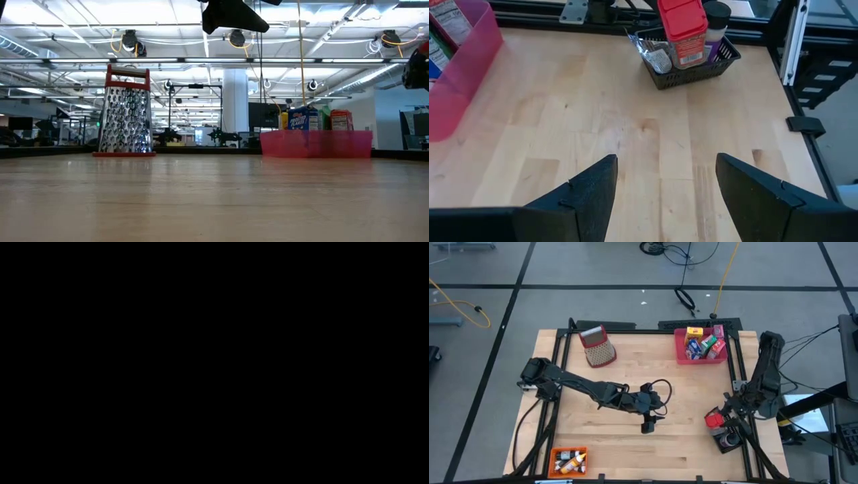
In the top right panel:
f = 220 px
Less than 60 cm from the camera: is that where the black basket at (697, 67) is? yes
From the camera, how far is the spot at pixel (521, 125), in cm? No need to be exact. roughly 33 cm
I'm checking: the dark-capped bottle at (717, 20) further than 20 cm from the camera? yes
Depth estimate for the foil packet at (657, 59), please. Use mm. roughly 347 mm
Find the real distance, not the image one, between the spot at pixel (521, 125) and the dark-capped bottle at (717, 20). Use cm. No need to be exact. roughly 33 cm
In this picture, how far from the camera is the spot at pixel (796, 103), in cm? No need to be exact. roughly 38 cm
